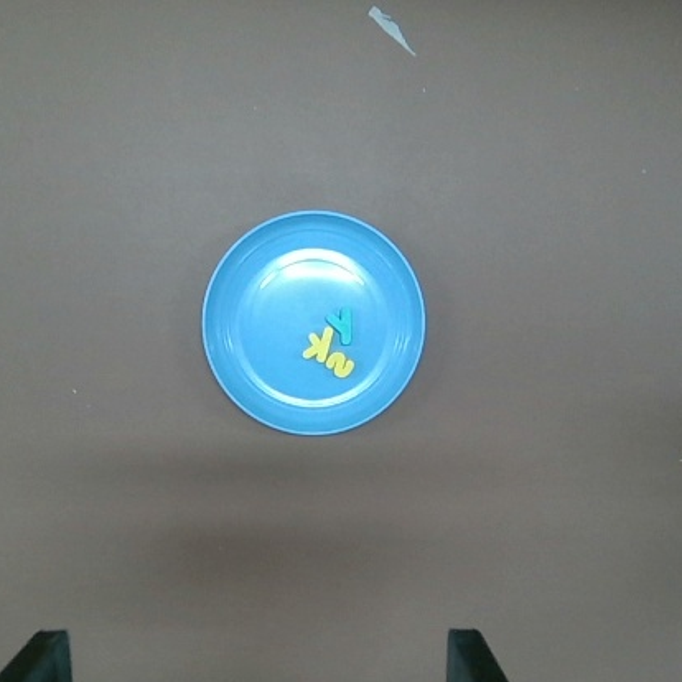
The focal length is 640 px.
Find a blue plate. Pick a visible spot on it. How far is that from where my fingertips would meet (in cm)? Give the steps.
Where the fingertips would meet: pixel (261, 644), depth ≈ 16.4 cm
Blue plate: pixel (313, 320), depth ≈ 58.2 cm
Ahead = object depth − fingertip depth = 58.2 − 16.4 = 41.8 cm
Right of the fingertips ≈ 2.1 cm
Down from the fingertips ≈ -13.7 cm
Straight-line distance = √(ahead² + right² + down²) = √(41.8² + 2.1² + (-13.7)²) = 44.0 cm
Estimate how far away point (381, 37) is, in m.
0.552
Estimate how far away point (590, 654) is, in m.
0.650
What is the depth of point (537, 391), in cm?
60.6
